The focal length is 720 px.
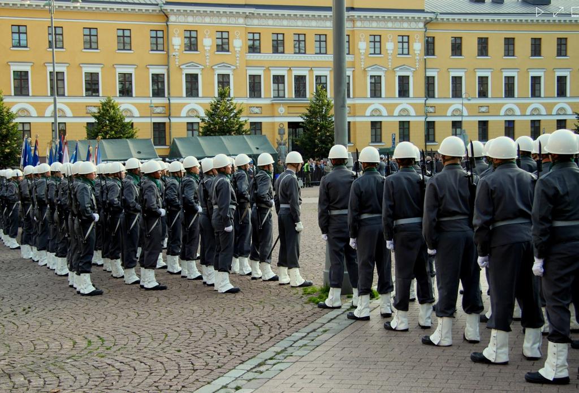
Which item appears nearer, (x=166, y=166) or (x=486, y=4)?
(x=166, y=166)

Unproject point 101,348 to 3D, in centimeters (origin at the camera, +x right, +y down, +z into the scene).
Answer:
(-231, 187, 885)

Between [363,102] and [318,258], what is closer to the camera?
[318,258]

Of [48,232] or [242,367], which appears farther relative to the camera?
[48,232]

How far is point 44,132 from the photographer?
182ft

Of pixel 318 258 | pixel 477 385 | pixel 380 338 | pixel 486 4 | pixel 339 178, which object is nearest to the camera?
pixel 477 385

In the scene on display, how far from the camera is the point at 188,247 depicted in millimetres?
14383

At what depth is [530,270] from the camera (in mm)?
7652

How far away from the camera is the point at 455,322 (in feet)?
31.7

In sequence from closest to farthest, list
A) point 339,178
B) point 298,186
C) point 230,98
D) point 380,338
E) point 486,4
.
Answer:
point 380,338, point 339,178, point 298,186, point 230,98, point 486,4

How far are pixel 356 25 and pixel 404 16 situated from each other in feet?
14.4

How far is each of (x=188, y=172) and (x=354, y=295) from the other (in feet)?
18.9

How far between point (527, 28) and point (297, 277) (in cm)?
5799

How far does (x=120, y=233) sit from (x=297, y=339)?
687 cm

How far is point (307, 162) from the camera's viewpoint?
172 feet

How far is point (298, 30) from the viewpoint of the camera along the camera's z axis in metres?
60.6

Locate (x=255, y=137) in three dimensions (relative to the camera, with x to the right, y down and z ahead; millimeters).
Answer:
(-1876, -3257, 39531)

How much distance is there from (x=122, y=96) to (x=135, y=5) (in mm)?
7136

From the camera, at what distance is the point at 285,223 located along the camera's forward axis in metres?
13.1

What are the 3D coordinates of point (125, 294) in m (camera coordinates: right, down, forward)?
(-2.93, 1.74, 12.84)

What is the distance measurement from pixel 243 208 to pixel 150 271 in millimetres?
2185

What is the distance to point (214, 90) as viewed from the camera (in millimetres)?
59250

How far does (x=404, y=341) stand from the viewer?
8734mm
